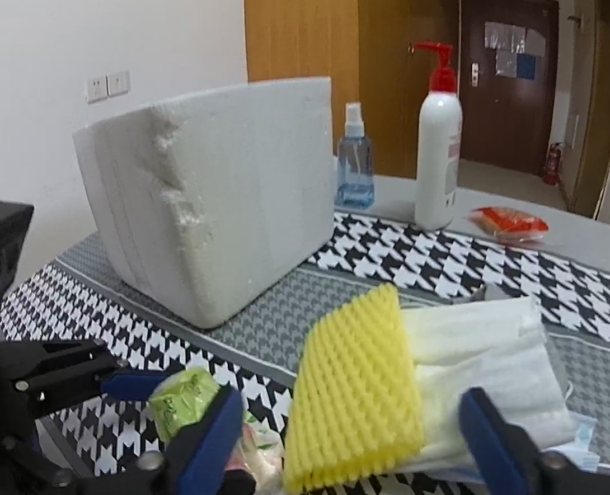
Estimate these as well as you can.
i need the depth for point [181, 394]
I need it in millimetres.
around 143 millimeters
Along the viewing direction, how far away is the blue spray bottle @ [355, 164] (millimetres)?
around 400 millimeters
So how far is the red snack packet @ [509, 224] from the big white foam box @ [217, 211] (millimetres)?
around 282 millimeters
Which is the closer of the two, the white pump bottle @ [436, 153] or the big white foam box @ [217, 211]?
the big white foam box
Please determine how far apart the blue spray bottle @ [355, 164] and the white pump bottle @ [436, 153] are. I need it in millimetres.
around 113 millimeters
For this image, determine the depth of the red snack packet @ [509, 224]. I need it in millimetres.
around 310 millimeters
What's the distance from my viewpoint to point [291, 438] (millimetres)?
around 140 millimeters
